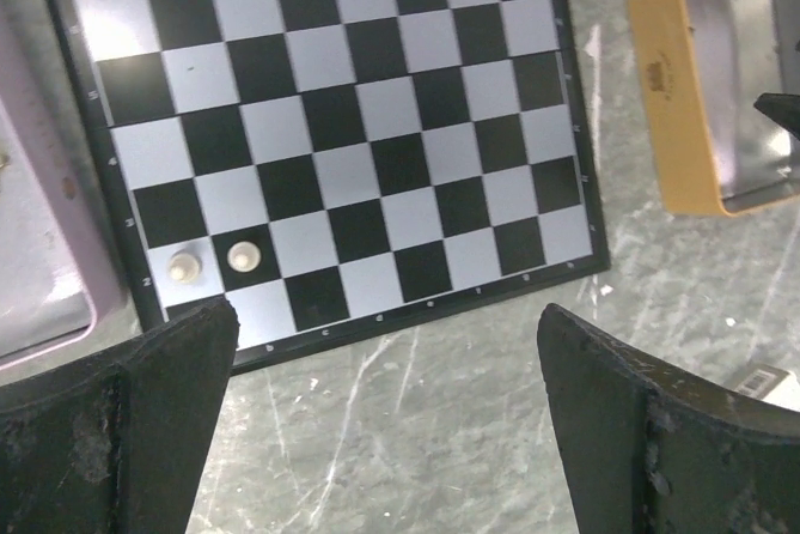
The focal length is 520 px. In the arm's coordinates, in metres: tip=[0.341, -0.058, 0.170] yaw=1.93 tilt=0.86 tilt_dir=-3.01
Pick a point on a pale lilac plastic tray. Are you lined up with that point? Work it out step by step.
Pale lilac plastic tray: pixel (19, 307)
Spot straight below the gripper: (331, 266)
Offset right in the image ≈ -0.162 m
Offset up in the image ≈ -0.021 m
Image right, in the arm's axes = (cos(yaw), sin(yaw)) = (cos(1.93), sin(1.93)) = (-0.352, 0.936)
Image up, in the arm's axes = (-sin(yaw), cos(yaw)) = (-0.936, -0.352)
Move = offset right × image right + offset up × image up = -0.162 × (-0.352, 0.936) + (-0.021) × (-0.936, -0.352) = (0.077, -0.144) m
Goal = tip + move = (0.341, -0.058) + (0.077, -0.144) = (0.418, -0.202) m
Distance to move = √(0.077² + (-0.144)²) = 0.163 m
Lined up (within 0.02 m)? 0.163 ≥ 0.02, so no
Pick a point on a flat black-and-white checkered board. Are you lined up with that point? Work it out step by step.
Flat black-and-white checkered board: pixel (379, 127)
Spot straight below the gripper: (331, 266)
Offset right in the image ≈ 0.027 m
Offset up in the image ≈ 0.077 m
Image right, in the arm's axes = (cos(yaw), sin(yaw)) = (cos(1.93), sin(1.93)) = (-0.352, 0.936)
Image up, in the arm's axes = (-sin(yaw), cos(yaw)) = (-0.936, -0.352)
Move = offset right × image right + offset up × image up = 0.027 × (-0.352, 0.936) + 0.077 × (-0.936, -0.352) = (-0.082, -0.002) m
Goal = tip + move = (0.341, -0.058) + (-0.082, -0.002) = (0.259, -0.060) m
Distance to move = √((-0.082)² + (-0.002)²) = 0.082 m
Lined up (within 0.02 m)? 0.082 ≥ 0.02, so no
